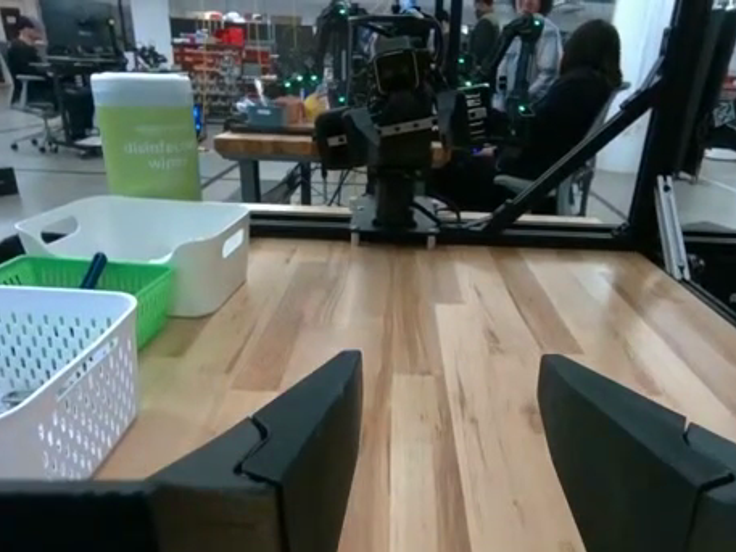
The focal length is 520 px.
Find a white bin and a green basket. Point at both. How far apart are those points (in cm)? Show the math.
White bin: at (206, 243), depth ~ 43.8 cm
Green basket: at (60, 276), depth ~ 46.8 cm
Difference across the image ~ 14.8 cm
Depth difference = 46.8 - 43.8 = 3.0 cm
Distance = sqrt(difference across the image**2 + depth difference**2) = sqrt(14.8**2 + 3.0**2) = 15.1 cm
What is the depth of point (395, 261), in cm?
57.0
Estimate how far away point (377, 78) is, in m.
0.524
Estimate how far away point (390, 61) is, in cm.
52.1
